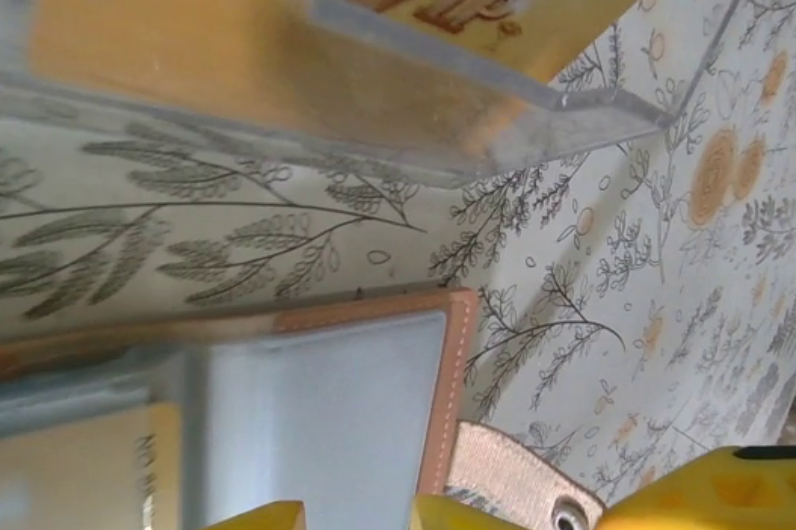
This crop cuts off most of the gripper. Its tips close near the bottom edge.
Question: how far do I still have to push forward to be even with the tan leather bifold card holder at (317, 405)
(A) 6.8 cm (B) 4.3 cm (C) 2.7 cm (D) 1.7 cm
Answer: (C) 2.7 cm

